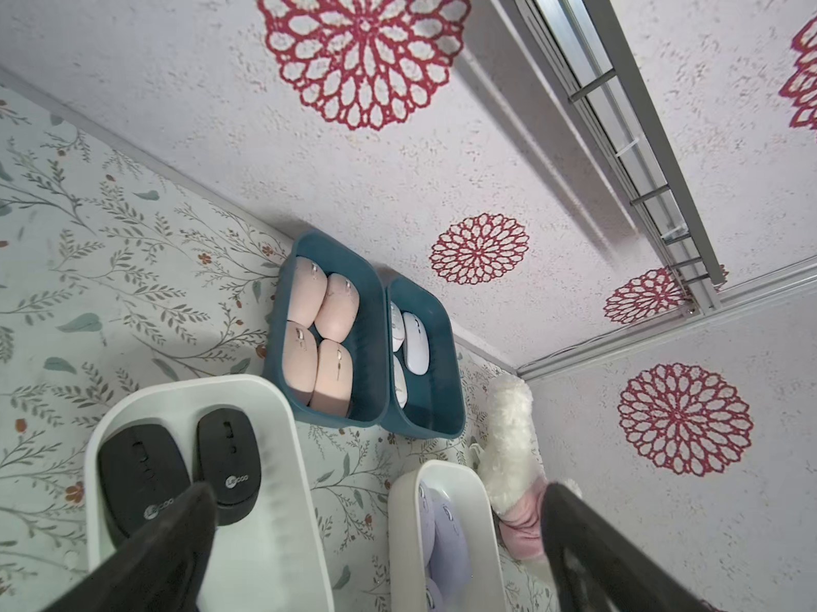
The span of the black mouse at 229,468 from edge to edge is 5 centimeters.
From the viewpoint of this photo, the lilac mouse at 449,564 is 46 centimeters away.
